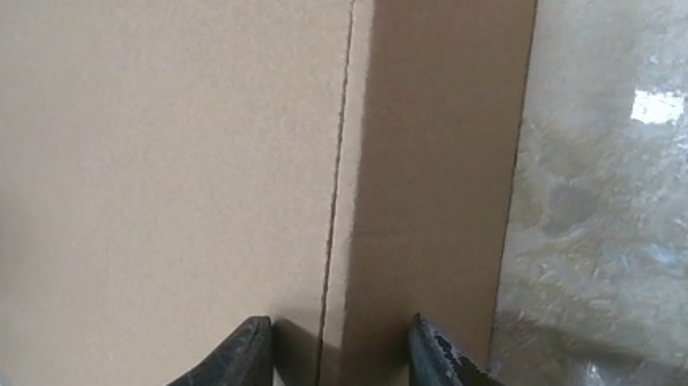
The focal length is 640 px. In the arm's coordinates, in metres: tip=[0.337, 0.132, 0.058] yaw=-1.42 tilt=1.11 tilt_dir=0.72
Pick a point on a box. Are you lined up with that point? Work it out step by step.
Box: at (250, 104)
Where the gripper would land if lowered vertically: (342, 328)
Offset right in the picture ~ -0.013 m
Offset up in the picture ~ 0.052 m
Picture right, in the arm's axes = (cos(yaw), sin(yaw)) = (cos(-1.42), sin(-1.42)) = (0.150, -0.989)
Picture up, in the arm's axes = (-sin(yaw), cos(yaw)) = (0.989, 0.150)
Move = offset right * picture right + offset up * picture up = -0.013 * (0.150, -0.989) + 0.052 * (0.989, 0.150) = (0.049, 0.021) m
Goal = tip + move = (0.337, 0.132) + (0.049, 0.021) = (0.386, 0.153) m
Distance to move = sqrt(0.049**2 + 0.021**2) = 0.053 m
Lined up (within 0.02 m)? 0.053 >= 0.02, so no
